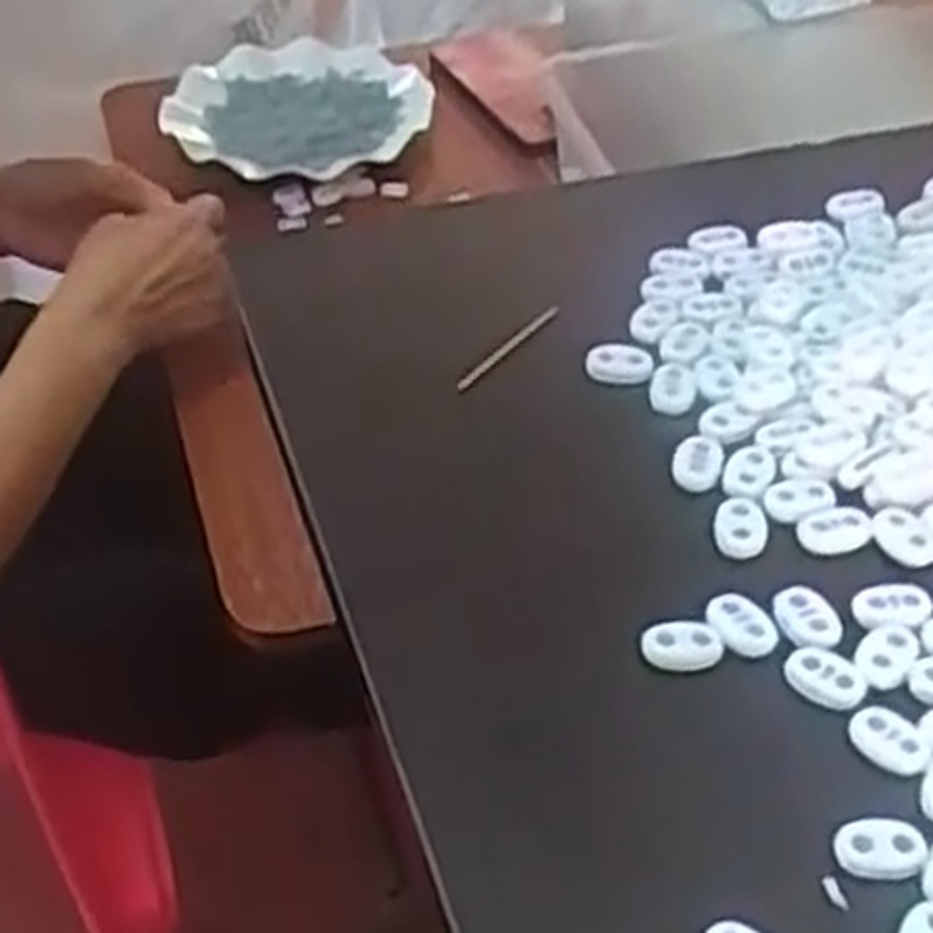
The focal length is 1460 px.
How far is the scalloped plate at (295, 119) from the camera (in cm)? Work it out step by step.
Opposite edges: (158, 110), (434, 109)
True span ≈ 20.2 cm
Apparent span = sqrt((434 - 158)^2 + (110 - 109)^2) = 276 px
Depth = focal length * true span / apparent span = 1460 * 20.2 / 276 = 106.9 cm
